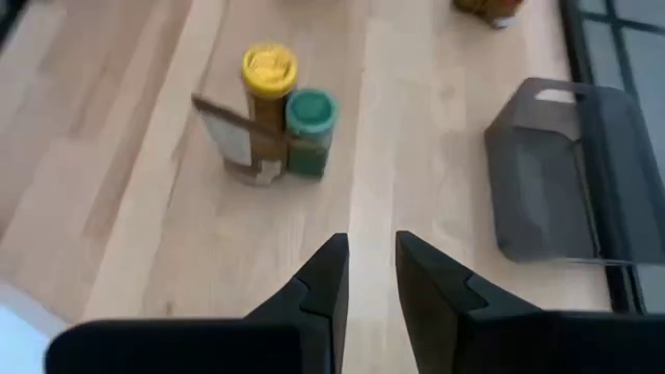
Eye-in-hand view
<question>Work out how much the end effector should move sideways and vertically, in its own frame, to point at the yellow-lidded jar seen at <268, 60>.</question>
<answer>Left 2.7 inches and up 2.3 inches.</answer>
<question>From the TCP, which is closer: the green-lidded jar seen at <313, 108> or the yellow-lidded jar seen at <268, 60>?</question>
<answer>The green-lidded jar.</answer>
